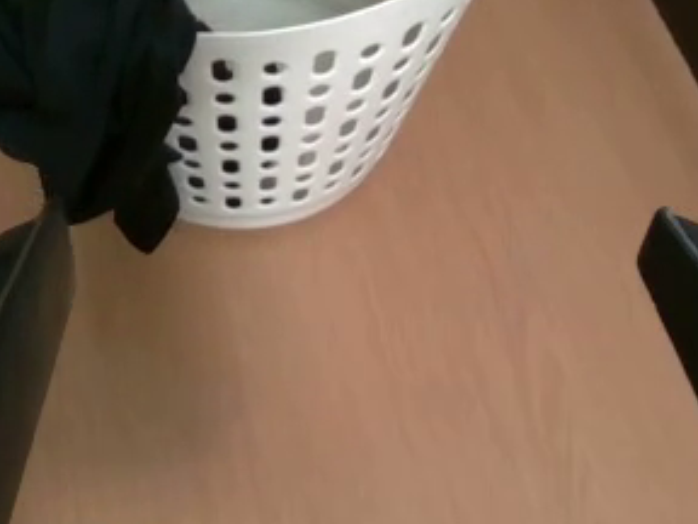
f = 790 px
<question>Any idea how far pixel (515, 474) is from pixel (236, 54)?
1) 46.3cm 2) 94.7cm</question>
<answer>1</answer>
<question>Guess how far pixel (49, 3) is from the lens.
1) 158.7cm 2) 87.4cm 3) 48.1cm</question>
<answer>3</answer>
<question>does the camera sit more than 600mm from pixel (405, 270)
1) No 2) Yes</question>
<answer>2</answer>
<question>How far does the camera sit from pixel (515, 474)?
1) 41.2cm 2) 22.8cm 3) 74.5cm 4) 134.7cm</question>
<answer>3</answer>
